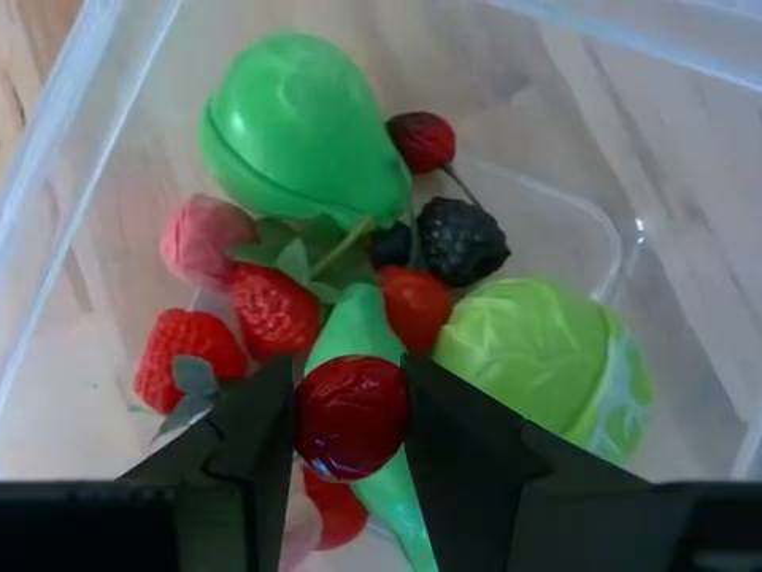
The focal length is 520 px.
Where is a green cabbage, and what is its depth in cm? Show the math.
Pixel: (537, 350)
Edge pixels: (458, 304), (647, 406)
Apparent size = sqrt((647 - 458)**2 + (406 - 304)**2) = 215 px
True size ~ 5.0 cm
Distance from the camera = focal length * true size / apparent size = 520 * 5.0 / 215 = 12.1 cm
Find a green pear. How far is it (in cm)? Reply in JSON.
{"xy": [297, 129], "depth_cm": 12.0}
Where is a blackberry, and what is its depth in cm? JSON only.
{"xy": [461, 239], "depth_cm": 13.4}
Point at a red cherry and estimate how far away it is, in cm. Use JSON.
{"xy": [351, 417], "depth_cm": 9.0}
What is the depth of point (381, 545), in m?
0.16
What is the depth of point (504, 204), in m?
0.16
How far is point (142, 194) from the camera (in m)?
0.18
